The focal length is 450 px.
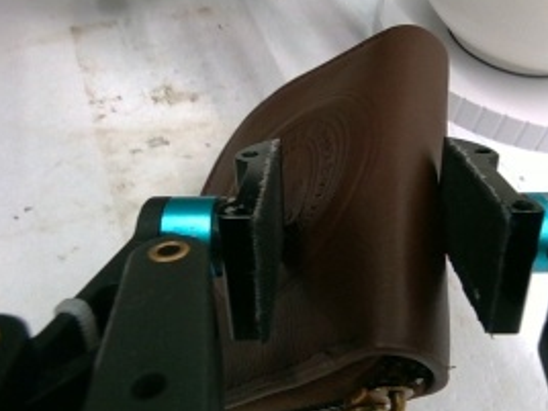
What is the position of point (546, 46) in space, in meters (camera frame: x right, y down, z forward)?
(0.116, -0.068, 0.176)

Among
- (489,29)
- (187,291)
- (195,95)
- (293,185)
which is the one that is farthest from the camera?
(195,95)

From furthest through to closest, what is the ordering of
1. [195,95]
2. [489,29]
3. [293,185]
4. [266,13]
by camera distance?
[266,13]
[195,95]
[489,29]
[293,185]

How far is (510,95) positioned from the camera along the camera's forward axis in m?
0.200

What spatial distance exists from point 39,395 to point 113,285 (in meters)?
0.021

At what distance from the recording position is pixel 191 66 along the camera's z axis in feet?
0.748

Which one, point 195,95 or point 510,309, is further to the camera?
point 195,95

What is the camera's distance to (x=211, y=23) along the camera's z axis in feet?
0.826

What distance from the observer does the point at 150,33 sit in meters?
0.244

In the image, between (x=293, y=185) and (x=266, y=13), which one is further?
(x=266, y=13)

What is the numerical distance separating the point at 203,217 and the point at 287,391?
0.038 meters

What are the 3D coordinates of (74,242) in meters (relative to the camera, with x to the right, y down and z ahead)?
(-0.069, 0.013, 0.164)

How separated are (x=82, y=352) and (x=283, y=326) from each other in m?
0.039

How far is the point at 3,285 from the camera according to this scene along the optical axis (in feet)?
0.507

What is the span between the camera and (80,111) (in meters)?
0.206

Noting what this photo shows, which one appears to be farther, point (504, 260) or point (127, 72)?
point (127, 72)

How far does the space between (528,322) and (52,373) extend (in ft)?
0.471

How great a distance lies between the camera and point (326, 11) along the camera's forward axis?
26.4 centimetres

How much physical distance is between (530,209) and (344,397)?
0.158 feet

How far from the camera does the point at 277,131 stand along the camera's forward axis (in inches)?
5.49

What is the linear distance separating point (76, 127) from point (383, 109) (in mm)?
146

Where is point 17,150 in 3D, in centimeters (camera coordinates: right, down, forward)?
(-10.2, -2.2, 19.1)

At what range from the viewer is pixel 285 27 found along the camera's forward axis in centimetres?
25.2
